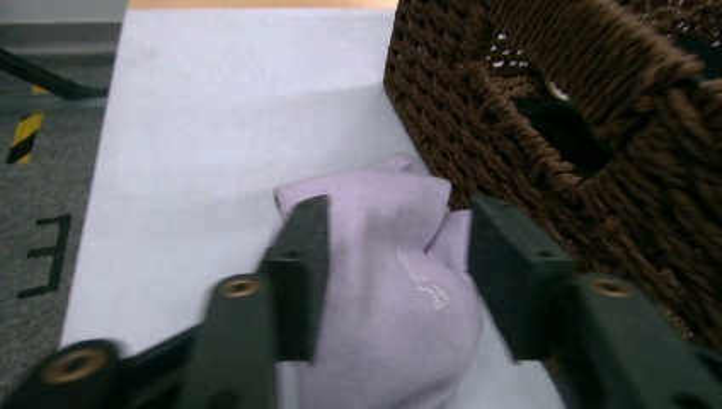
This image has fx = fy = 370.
At what distance from the camera does pixel x=19, y=80 appear?
109.4 cm

If you stretched a string from pixel x=481, y=51 straight to pixel x=38, y=157, how long would it be?
117.7 cm

What depth does the camera see pixel x=666, y=174 at?
10.3 cm

If I drew a straight line from pixel x=692, y=222 to pixel x=19, y=80, how long would it be?
153.3 cm

